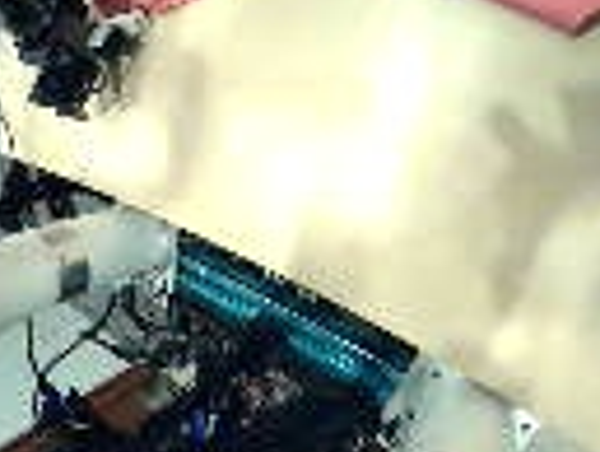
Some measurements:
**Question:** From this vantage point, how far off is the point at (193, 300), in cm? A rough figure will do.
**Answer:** ~47 centimetres

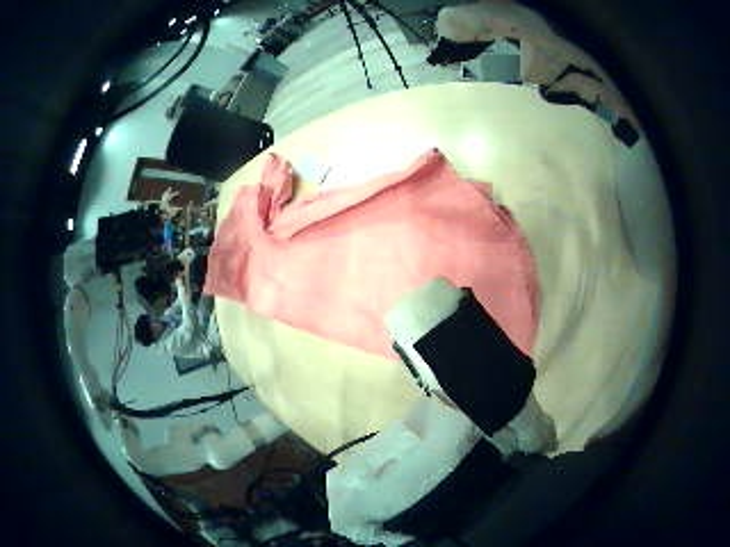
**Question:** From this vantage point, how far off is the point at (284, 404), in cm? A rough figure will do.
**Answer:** ~36 centimetres

